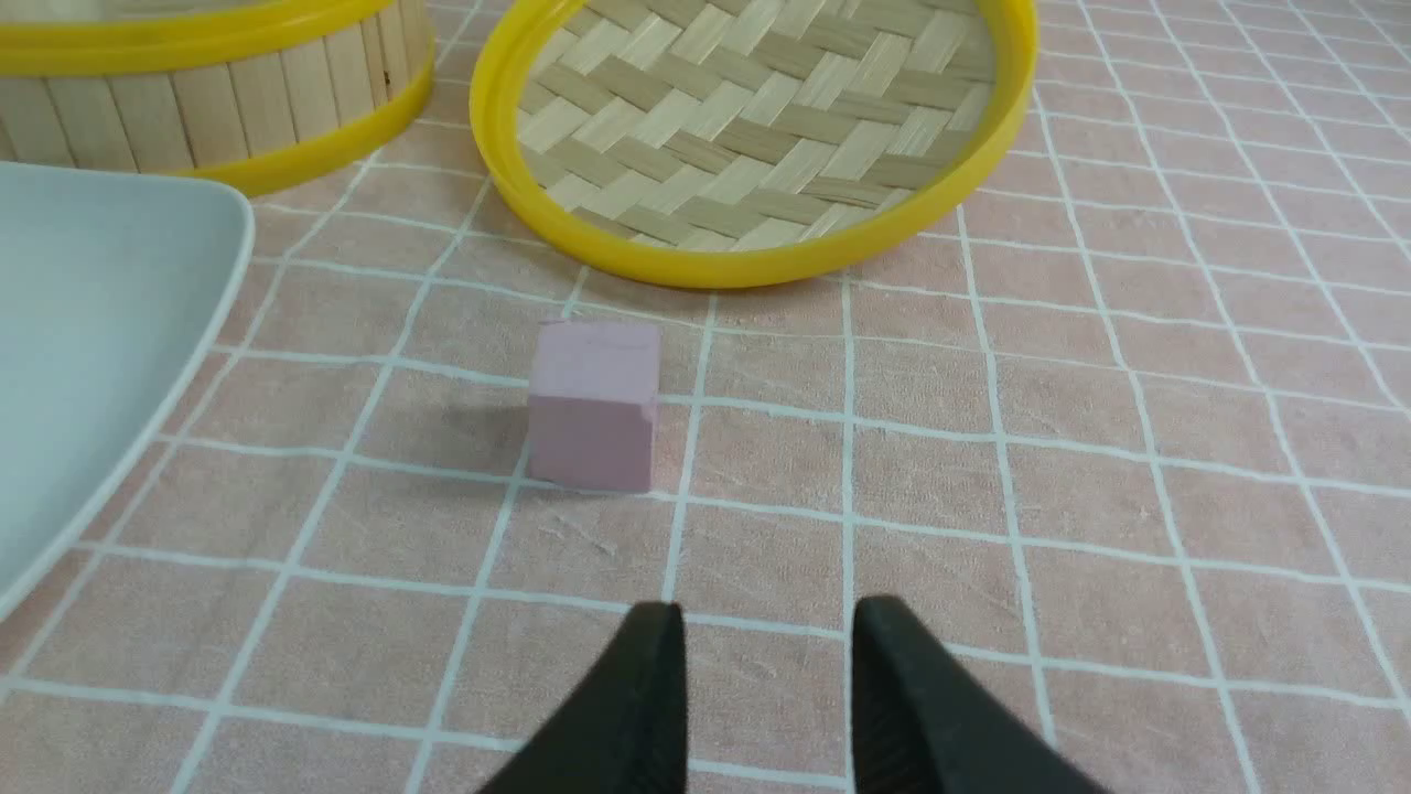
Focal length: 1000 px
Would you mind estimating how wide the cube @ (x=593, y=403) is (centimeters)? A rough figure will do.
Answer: roughly 3 centimeters
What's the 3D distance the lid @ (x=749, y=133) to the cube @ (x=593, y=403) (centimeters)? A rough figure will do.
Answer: roughly 19 centimeters
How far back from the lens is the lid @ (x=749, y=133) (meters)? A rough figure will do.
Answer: roughly 0.41 meters
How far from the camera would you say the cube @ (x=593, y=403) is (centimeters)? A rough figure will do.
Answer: roughly 26 centimeters
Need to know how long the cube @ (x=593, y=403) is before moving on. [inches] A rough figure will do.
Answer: roughly 2 inches
